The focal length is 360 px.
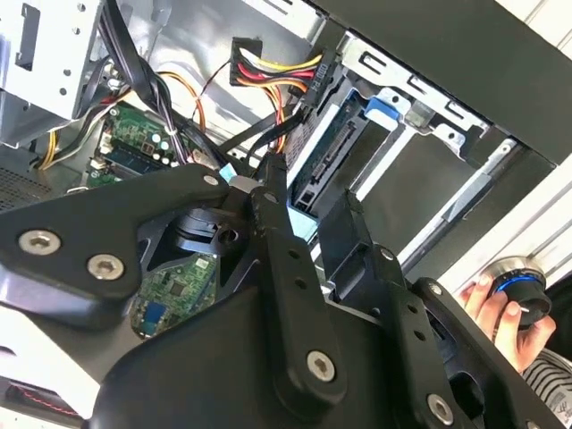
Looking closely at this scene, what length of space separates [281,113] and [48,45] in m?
0.139

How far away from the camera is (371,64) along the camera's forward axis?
153 millimetres

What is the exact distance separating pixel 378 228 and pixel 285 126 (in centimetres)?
12.3

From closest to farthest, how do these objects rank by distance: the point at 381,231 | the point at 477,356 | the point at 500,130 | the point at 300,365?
the point at 300,365
the point at 477,356
the point at 500,130
the point at 381,231

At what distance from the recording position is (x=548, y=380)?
2.101ft

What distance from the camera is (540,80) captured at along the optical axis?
0.491 feet

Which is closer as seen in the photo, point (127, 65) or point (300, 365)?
point (300, 365)

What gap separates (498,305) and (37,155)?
1.691 ft

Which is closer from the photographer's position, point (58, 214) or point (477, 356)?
point (58, 214)

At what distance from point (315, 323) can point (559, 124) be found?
0.526 feet

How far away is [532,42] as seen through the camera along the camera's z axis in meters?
0.142

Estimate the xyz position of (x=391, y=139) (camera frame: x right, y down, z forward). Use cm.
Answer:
(5.7, -3.9, 18.9)

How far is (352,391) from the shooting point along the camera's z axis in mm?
69

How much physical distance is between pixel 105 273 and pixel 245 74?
0.141 meters

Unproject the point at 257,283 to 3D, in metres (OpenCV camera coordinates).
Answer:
(-0.006, 0.017, 0.085)

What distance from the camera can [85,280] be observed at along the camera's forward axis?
6.1cm

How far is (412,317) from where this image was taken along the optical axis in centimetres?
8.9

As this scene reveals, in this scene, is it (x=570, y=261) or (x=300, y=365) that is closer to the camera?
(x=300, y=365)

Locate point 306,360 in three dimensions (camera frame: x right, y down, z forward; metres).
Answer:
(0.004, 0.026, 0.062)

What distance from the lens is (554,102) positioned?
154 millimetres

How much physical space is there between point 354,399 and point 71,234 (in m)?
0.062

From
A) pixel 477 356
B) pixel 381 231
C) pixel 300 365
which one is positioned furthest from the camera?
pixel 381 231

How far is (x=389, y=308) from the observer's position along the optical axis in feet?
0.299
